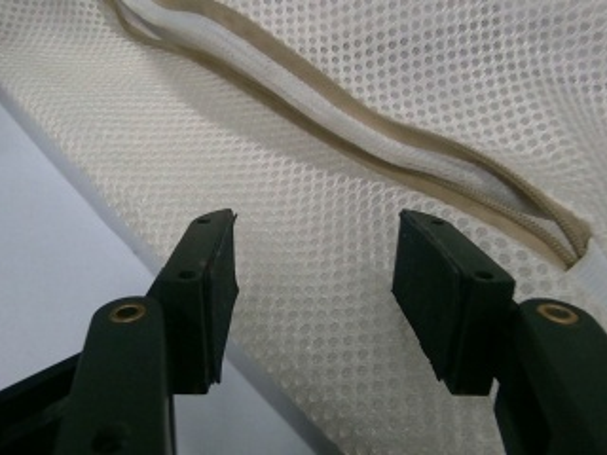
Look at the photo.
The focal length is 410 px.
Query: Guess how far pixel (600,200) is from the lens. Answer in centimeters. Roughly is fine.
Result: 14 cm
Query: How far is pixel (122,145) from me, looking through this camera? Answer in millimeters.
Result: 157 mm
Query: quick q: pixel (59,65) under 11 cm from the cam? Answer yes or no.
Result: no
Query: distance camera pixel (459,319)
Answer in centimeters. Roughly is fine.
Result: 7 cm
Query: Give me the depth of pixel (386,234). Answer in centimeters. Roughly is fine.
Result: 12 cm
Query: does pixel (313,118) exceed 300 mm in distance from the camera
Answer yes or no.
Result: no
